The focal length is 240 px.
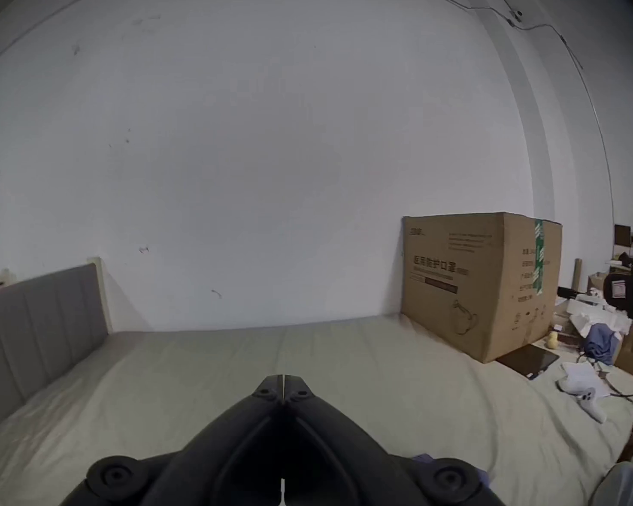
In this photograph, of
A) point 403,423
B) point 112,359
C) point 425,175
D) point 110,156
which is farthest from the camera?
point 425,175

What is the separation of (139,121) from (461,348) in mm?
1713

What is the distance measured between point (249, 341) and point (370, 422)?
0.588 m

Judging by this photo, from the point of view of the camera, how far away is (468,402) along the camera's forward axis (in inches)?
18.80

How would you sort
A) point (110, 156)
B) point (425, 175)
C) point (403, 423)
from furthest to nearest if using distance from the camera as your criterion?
1. point (425, 175)
2. point (110, 156)
3. point (403, 423)

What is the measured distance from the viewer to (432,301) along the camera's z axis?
994mm

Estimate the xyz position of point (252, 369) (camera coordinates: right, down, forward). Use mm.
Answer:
(-192, 364, 683)

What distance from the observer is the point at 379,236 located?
1.193 meters

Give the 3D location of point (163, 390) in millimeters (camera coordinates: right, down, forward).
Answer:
(-425, 386, 520)

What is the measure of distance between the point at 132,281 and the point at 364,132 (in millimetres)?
1340

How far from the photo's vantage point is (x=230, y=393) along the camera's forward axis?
21.72 inches

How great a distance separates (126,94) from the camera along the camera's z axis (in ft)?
2.681

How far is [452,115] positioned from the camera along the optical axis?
4.087 ft

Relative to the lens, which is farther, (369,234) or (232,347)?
(369,234)

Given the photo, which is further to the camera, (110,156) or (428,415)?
(110,156)

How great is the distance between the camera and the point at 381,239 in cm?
119.7

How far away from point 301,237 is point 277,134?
492mm

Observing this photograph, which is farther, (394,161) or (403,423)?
(394,161)

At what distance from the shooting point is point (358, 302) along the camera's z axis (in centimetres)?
119.4

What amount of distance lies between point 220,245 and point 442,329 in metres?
1.019

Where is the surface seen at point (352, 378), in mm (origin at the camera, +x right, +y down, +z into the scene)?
(113, 361, 645)

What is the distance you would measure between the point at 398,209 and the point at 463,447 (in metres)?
1.069

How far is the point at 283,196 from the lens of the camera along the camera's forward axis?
106.6 centimetres
